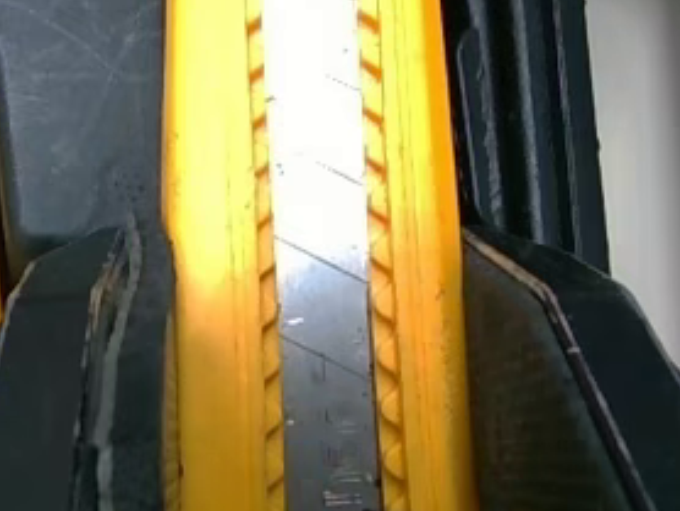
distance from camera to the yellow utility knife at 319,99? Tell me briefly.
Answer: Somewhere near 99 mm.
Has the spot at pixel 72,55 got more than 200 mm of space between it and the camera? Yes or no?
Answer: no
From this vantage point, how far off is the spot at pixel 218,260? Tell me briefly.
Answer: Roughly 95 mm from the viewpoint.
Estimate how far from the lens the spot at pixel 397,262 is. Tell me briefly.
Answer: Maybe 96 mm.
